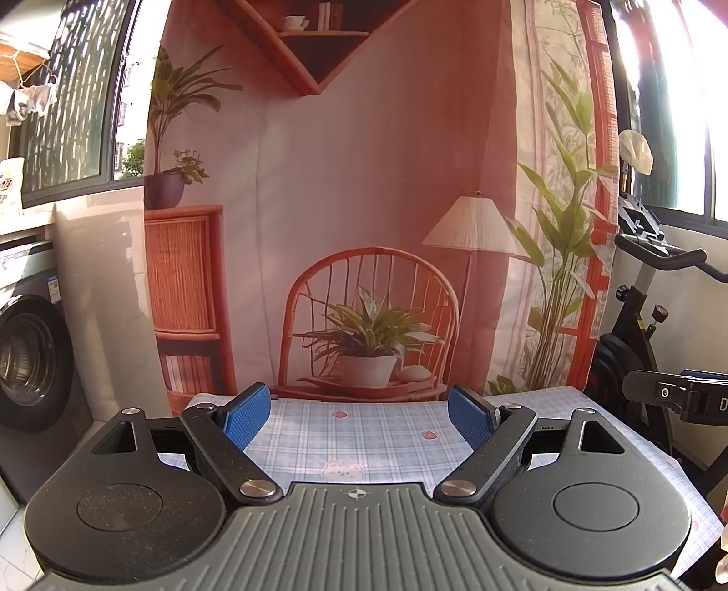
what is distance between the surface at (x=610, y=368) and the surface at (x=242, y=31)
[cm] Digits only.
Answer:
140.8
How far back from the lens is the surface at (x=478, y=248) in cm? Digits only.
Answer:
74.3
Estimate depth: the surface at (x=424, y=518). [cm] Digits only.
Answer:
5.2
